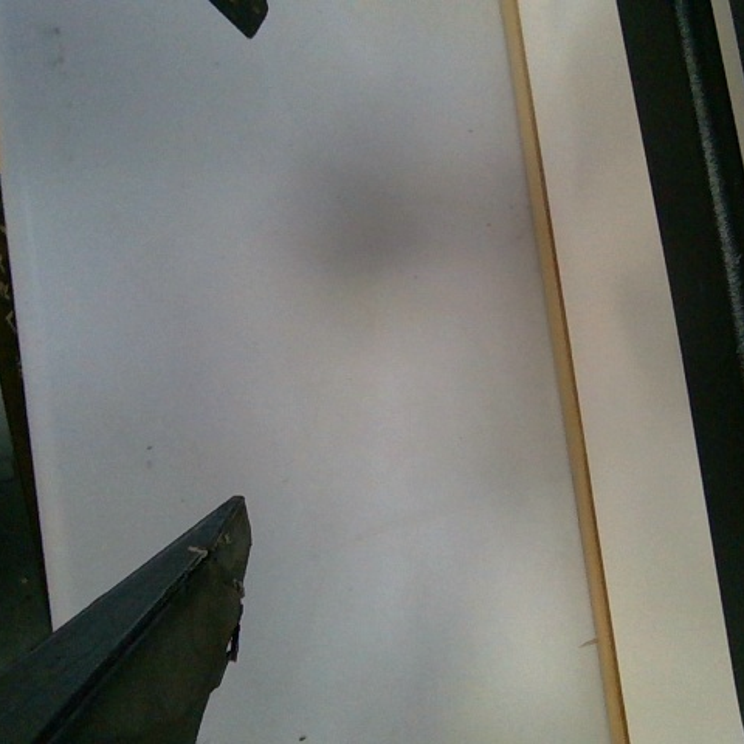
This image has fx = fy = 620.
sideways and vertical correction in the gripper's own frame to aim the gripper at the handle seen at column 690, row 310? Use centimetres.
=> 2.8 centimetres to the right and 3.3 centimetres up
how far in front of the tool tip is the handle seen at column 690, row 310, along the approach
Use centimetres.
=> approximately 0.7 centimetres
